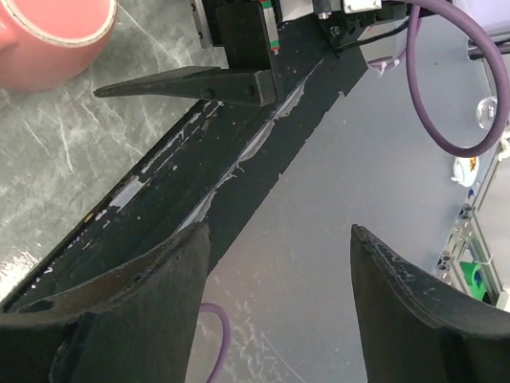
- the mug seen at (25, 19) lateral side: left
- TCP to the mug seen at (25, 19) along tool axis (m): 0.111
